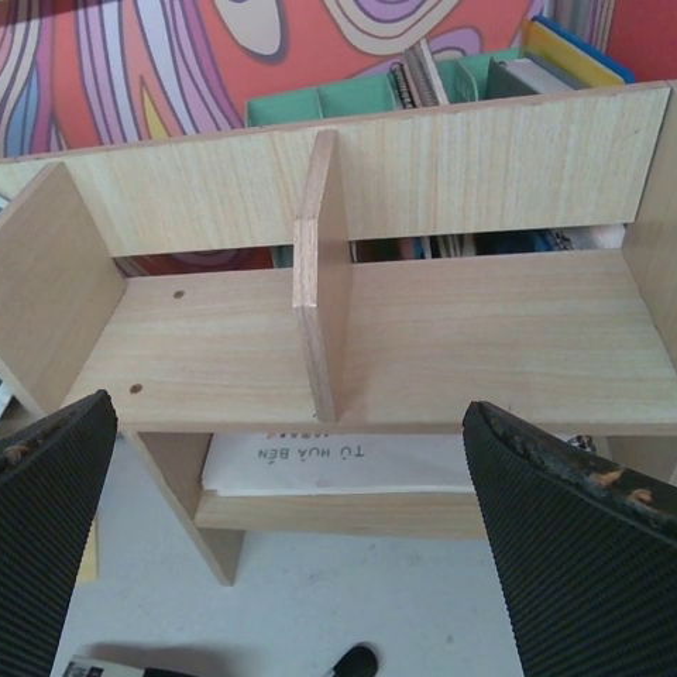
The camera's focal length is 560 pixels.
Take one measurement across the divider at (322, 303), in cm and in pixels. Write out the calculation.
Actual size ~ 16.8 cm
Endpoints: (322, 131), (322, 421)
Size in the image = 421 - 131 = 290 px
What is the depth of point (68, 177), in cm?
38.1
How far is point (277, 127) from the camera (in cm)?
34.4
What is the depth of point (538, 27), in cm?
57.1
